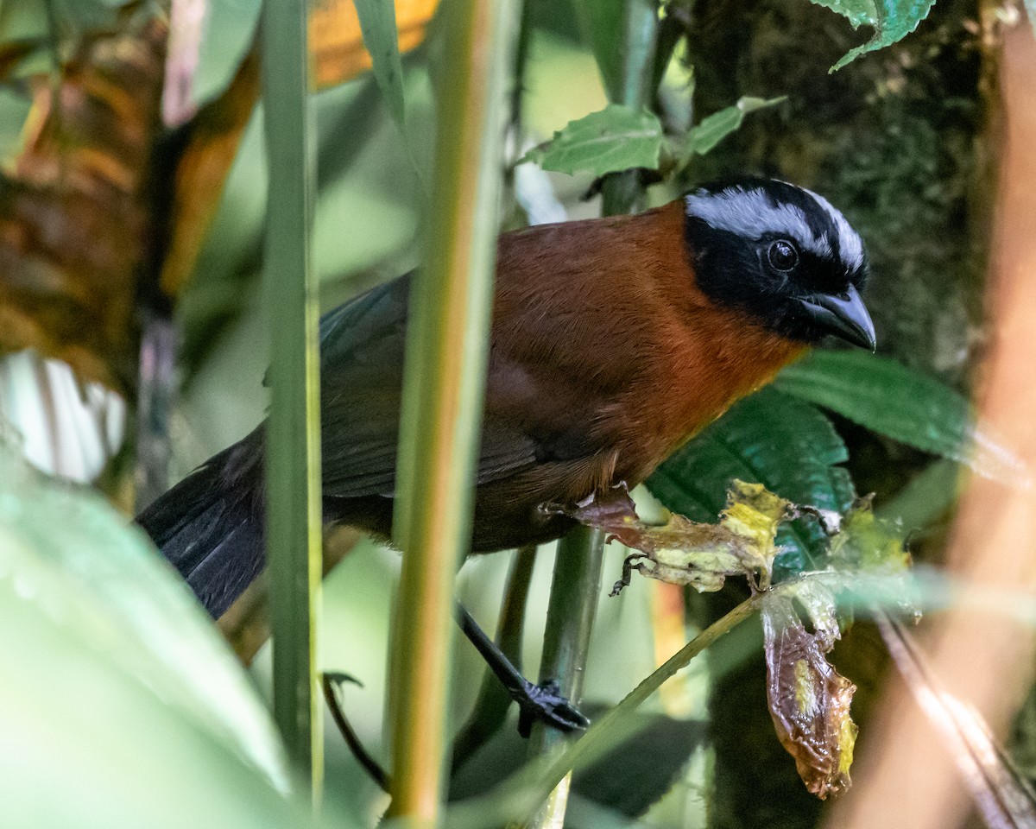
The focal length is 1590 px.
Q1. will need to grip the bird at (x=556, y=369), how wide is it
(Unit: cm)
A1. Something like 7.4 centimetres.

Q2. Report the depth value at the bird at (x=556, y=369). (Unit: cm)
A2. The bird at (x=556, y=369) sits about 43.5 centimetres away.

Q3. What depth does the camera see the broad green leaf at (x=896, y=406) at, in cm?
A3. 40.9 centimetres.

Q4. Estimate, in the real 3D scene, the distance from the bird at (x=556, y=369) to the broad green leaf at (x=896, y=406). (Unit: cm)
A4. 9.1 centimetres or so.

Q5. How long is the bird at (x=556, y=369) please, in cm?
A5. I'd put the bird at (x=556, y=369) at 21.0 centimetres.

